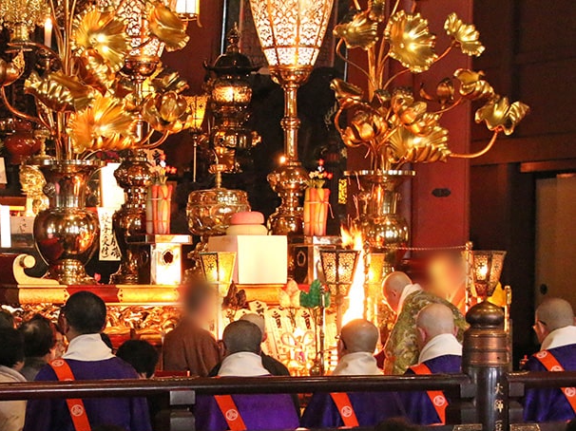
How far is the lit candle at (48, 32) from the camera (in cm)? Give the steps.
Edges: (49, 17), (49, 47)
Physical span ≈ 22.2 cm
Apparent span = 47 − 17 = 30 px
Focal length ≈ 2820 px
Depth = focal length × physical span ÷ apparent span = 2820 × 22.2 ÷ 30 = 2086.8 cm
